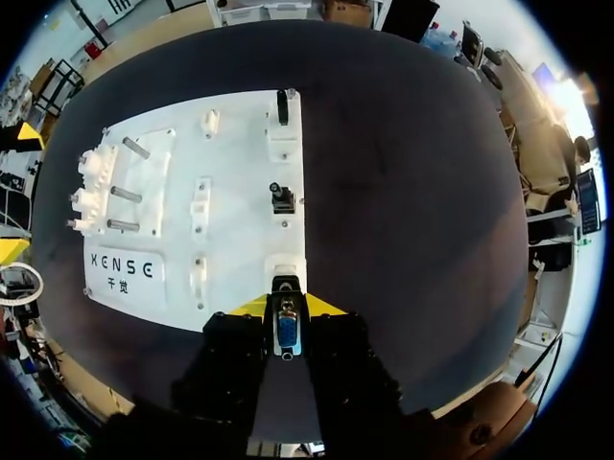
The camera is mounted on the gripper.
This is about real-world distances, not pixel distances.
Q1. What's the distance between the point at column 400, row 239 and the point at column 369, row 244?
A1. 3.4 cm

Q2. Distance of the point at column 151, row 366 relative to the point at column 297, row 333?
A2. 22.7 cm

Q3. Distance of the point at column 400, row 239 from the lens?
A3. 17.9 cm

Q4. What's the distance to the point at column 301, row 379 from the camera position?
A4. 16.0 cm

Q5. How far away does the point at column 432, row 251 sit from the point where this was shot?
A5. 17.8 cm

